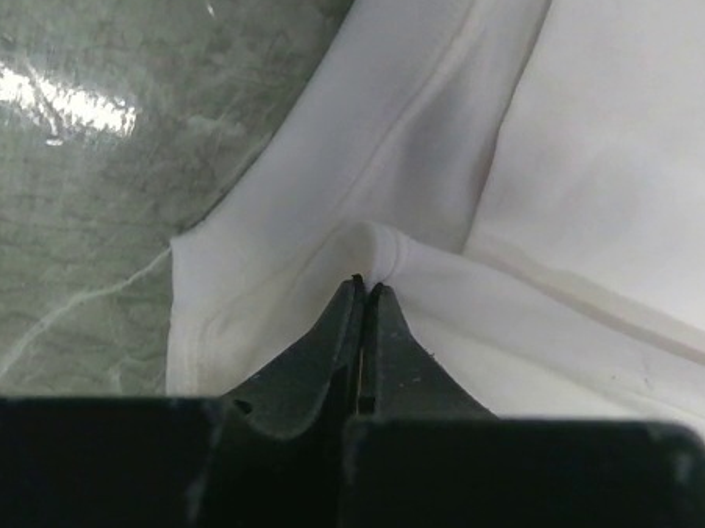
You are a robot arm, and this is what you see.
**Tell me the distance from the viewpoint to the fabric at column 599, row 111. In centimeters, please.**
16.2

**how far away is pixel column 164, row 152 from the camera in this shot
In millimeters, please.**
151

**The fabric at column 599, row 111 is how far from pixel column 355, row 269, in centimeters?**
8.0

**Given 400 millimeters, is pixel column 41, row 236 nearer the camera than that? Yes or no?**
Yes

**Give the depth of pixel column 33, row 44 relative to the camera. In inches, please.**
5.2

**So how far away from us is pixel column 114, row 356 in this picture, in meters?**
0.181

